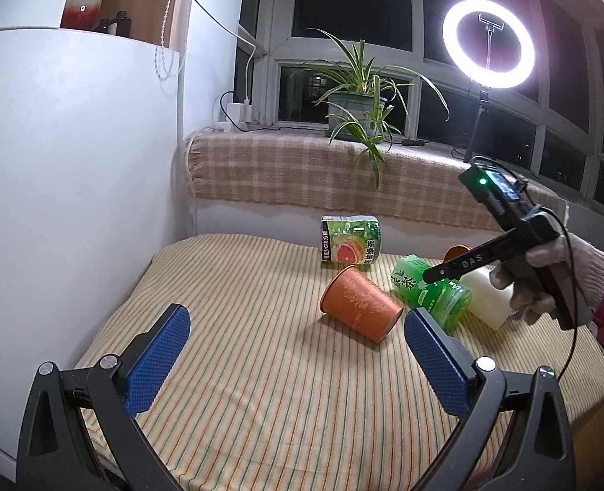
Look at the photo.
Could you tell me how far apart point (368, 167) and point (207, 345) really are? In centimetres, please. Roughly is fine. Just the number.
40

Could you tell me how far apart point (273, 372) and point (262, 331) really are? In centimetres, please. Roughly is fine. Just the number.
6

Could you tell me how far apart point (124, 143) and point (314, 434) really are? In centimetres, please. Roughly is fine. Just the number.
45

Which is nearer to us in this shot, point (368, 167) or point (207, 345)?
point (207, 345)

Distance of point (314, 434) from the lens? In centimetres, please. Roughly is fine. Just the number.
18

Check whether the distance from the camera to point (262, 331) is below 10 cm. Return a boolean.
false

How far is point (174, 298) from where the picture was taken? In centimetres, please. Roughly is fine. Just the number.
32

Find the depth of point (273, 372). In centimetres, please. Roughly is fine. Just the number.
24

